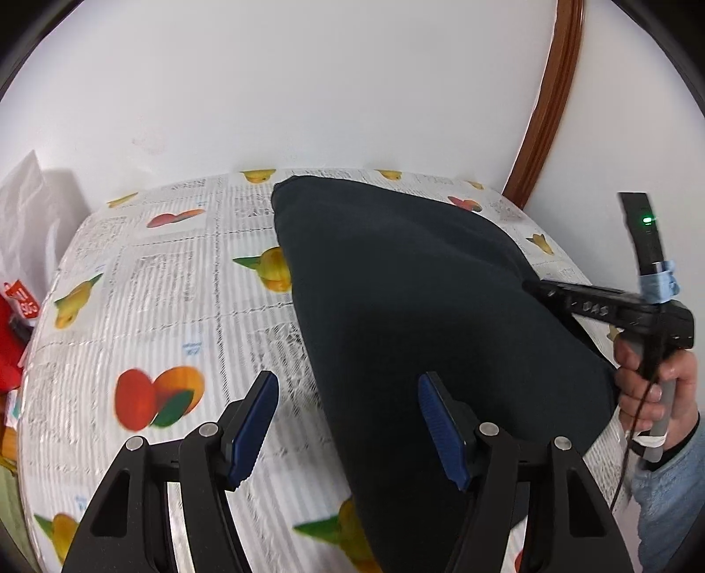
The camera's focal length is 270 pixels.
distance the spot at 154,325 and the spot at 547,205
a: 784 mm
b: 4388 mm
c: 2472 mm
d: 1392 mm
a
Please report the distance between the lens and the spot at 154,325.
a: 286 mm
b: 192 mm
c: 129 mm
b
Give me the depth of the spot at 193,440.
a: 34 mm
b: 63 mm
b
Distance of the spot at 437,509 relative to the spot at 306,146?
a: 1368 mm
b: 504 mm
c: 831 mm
b
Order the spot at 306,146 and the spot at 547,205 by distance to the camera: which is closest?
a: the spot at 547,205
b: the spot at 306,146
b
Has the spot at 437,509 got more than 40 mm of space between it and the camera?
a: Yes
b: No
a
